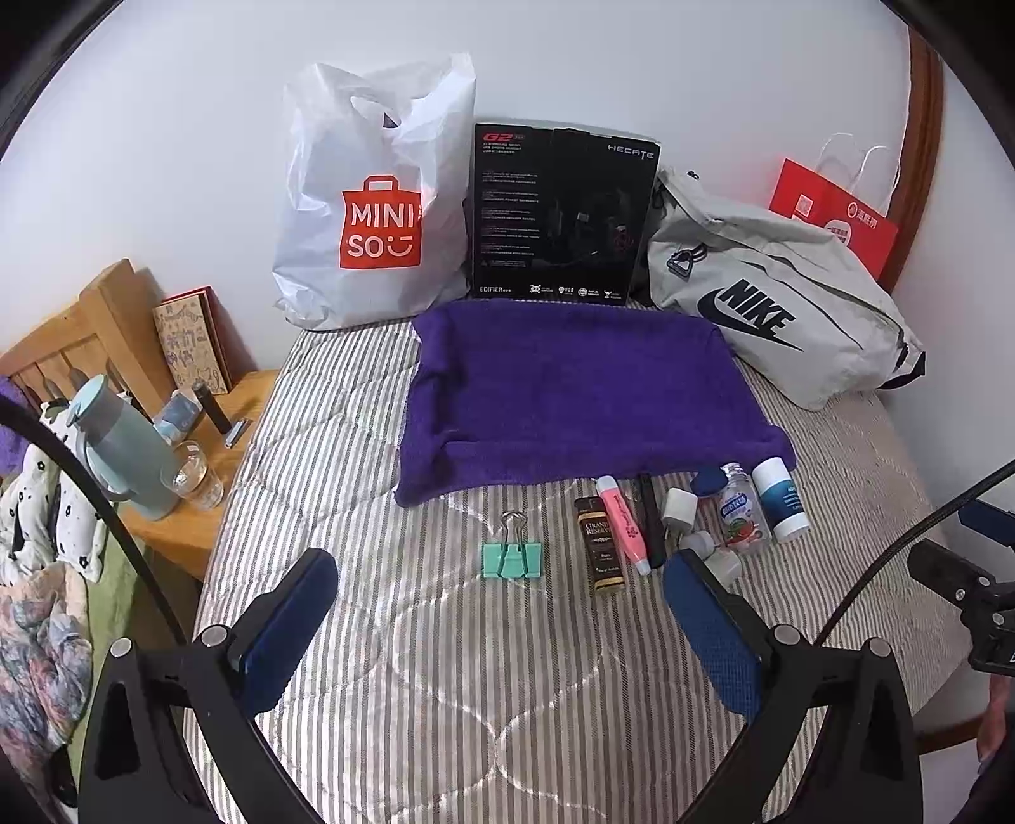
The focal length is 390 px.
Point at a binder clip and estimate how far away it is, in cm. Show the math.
Position in the image: (512, 559)
Endpoints: (483, 543), (542, 545)
Size in the image = √((542 - 483)² + (545 - 543)²) = 59 px
Actual size ≈ 4.3 cm
Distance from the camera = focal length × actual size / size in the image = 390 × 4.3 / 59 = 28.4 cm
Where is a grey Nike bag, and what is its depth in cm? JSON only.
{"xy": [791, 298], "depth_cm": 34.0}
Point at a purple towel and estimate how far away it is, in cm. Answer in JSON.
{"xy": [519, 393], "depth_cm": 37.8}
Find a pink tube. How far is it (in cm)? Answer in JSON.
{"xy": [625, 530], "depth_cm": 28.4}
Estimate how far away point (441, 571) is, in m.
0.27
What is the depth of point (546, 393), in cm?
37.9
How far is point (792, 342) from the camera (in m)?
0.35
